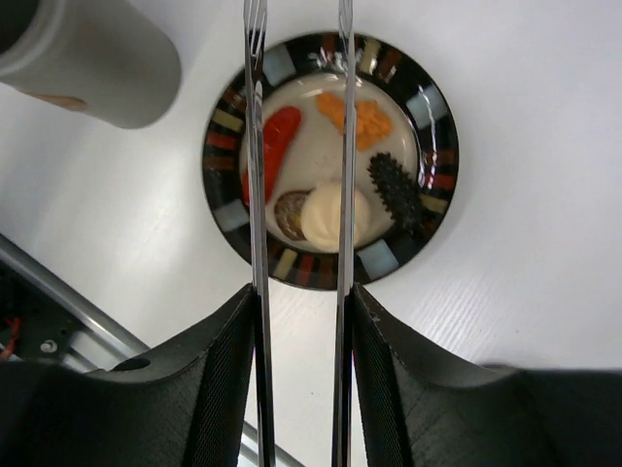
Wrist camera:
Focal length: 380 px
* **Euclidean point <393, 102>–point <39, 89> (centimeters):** 27.0
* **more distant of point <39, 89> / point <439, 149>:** point <439, 149>
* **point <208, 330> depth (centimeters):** 9.6
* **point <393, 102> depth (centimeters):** 33.0
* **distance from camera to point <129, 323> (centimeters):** 39.1
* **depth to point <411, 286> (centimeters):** 34.5
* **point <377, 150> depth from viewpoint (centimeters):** 33.7
